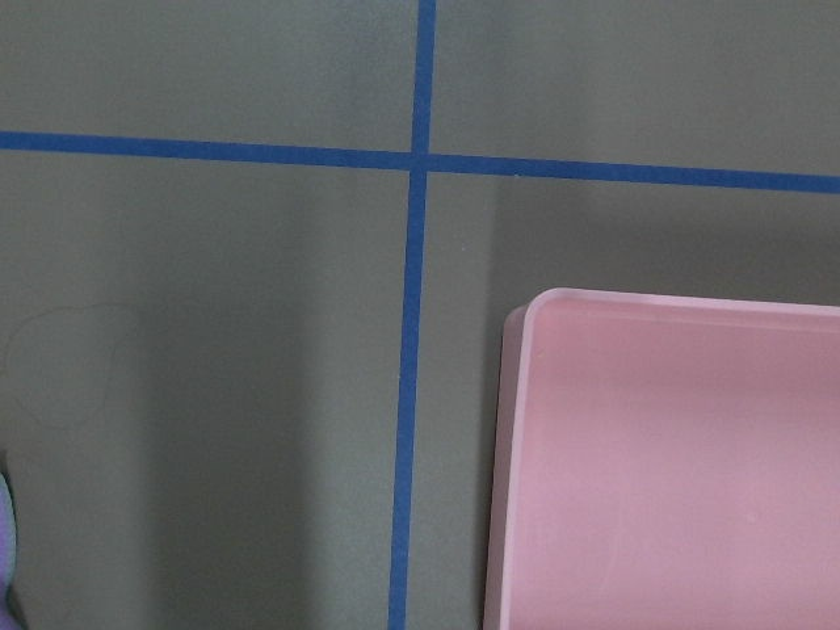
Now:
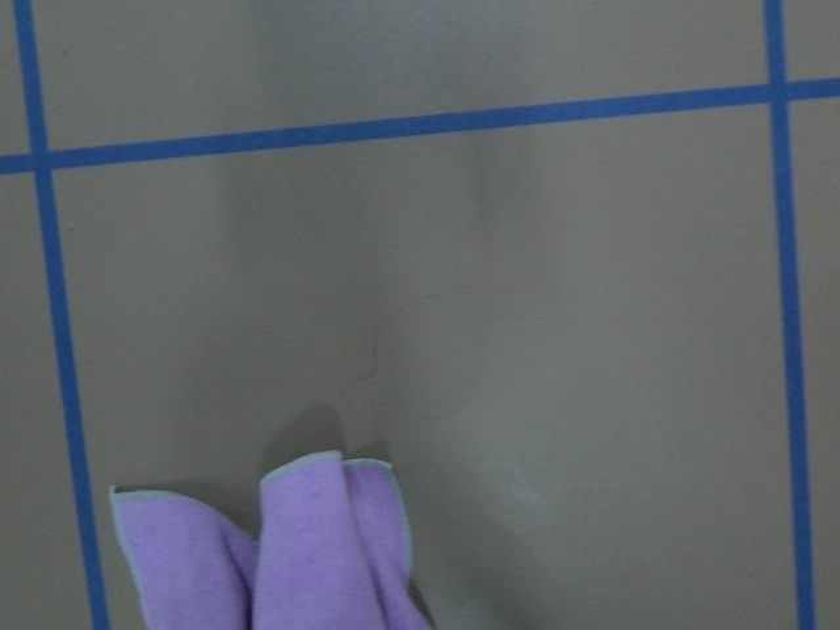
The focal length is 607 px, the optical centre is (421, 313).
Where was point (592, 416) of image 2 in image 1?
[209, 444]
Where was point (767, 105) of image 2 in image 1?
[411, 172]
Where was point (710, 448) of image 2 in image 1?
[320, 489]
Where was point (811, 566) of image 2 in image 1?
[407, 617]
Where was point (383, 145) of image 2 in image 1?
[38, 153]
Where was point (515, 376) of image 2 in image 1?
[138, 394]
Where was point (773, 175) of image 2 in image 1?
[407, 236]
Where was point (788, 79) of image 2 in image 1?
[429, 149]
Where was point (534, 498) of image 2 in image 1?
[144, 517]
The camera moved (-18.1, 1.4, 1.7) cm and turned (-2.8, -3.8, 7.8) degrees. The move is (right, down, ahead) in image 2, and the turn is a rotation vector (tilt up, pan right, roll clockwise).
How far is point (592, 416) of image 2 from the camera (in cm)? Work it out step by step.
Same point in image 1: (209, 444)
Lens distortion: small
Without the rotation = (209, 444) rotated by (2.8, 3.8, -7.8) degrees = (272, 435)
Disparity in x = 272 - 592 = -320 px
Pixels from centre = 272 - 421 = -149 px
Depth = (focal length * move right - pixels from centre * move ahead) / disparity = (607 * (-18.1) - (-149) * 1.7) / (-320) = (-10986.7 - (-253.3)) / (-320) = -10733.4 / (-320) = 33.5 cm
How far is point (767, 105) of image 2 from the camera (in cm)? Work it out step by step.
Same point in image 1: (411, 172)
Lens distortion: small
Without the rotation = (411, 172) rotated by (2.8, 3.8, -7.8) degrees = (430, 140)
Disparity in x = 430 - 767 = -337 px
Pixels from centre = 430 - 421 = 9 px
Depth = (focal length * move right - pixels from centre * move ahead) / disparity = (607 * (-18.1) - 9 * 1.7) / (-337) = (-10986.7 - 15.3) / (-337) = -11002 / (-337) = 32.6 cm
